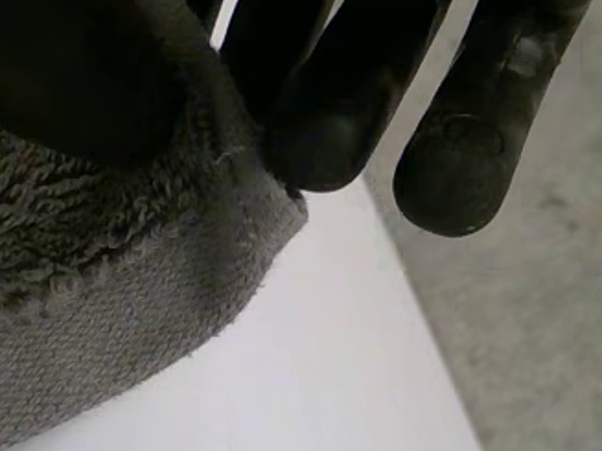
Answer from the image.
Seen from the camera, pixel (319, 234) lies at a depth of 40.9 centimeters.
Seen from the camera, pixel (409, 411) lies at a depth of 42.3 centimeters.
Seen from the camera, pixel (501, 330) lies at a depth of 50.6 centimeters.
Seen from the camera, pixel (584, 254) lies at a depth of 47.9 centimeters.
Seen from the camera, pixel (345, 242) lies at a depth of 44.0 centimeters.
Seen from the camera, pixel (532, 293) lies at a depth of 49.4 centimeters.
